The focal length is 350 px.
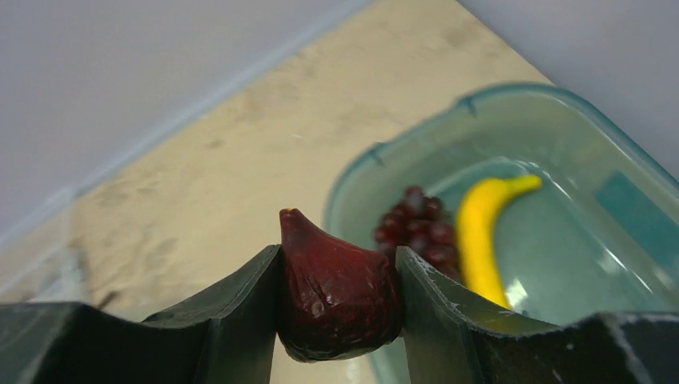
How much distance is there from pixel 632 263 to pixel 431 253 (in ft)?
0.57

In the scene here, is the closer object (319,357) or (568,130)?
(319,357)

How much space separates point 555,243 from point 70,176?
70.7 centimetres

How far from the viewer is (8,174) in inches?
20.66

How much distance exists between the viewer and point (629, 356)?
31 mm

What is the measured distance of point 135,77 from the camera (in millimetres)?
494

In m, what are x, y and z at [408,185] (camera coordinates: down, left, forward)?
(-0.012, -0.064, 0.358)

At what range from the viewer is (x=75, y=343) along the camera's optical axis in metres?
0.04

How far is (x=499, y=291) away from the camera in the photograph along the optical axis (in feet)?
0.97

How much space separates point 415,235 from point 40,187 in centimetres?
62.4

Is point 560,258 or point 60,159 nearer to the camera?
point 560,258

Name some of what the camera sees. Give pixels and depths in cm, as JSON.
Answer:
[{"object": "teal bin", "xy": [560, 100], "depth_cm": 28.8}, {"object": "yellow banana", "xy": [480, 228], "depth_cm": 31.3}, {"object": "dark red fruit", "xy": [338, 296], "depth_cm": 11.0}]

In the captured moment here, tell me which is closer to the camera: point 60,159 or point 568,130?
point 568,130

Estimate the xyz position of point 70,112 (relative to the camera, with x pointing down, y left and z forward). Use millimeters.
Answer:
(-122, 396, 494)

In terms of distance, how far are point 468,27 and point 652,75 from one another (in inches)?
8.63

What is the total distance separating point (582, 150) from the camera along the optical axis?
0.29 m

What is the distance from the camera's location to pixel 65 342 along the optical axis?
0.03 m

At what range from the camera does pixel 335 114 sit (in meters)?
0.47
